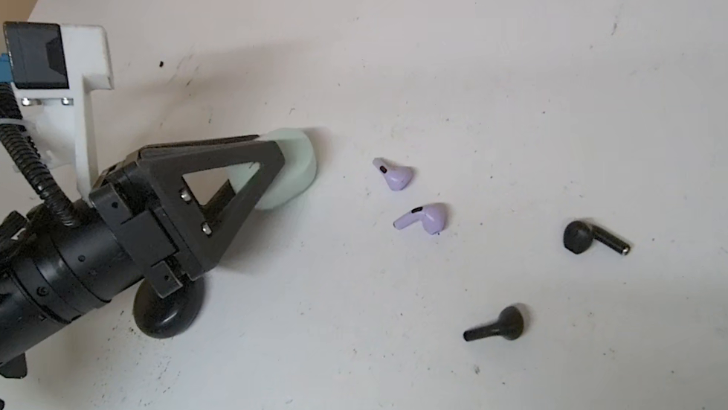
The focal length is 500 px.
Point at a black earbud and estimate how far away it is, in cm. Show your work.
Location: (581, 231)
Opposite edges: (563, 237), (619, 238)
Size in pixels = sqrt((619 - 563)**2 + (238 - 237)**2) = 56 px
Physical size ~ 2.8 cm
Depth = focal length * physical size / size in pixels = 500 * 2.8 / 56 = 25.0 cm
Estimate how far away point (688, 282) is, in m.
0.245
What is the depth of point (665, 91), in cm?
28.5
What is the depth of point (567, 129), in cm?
29.9
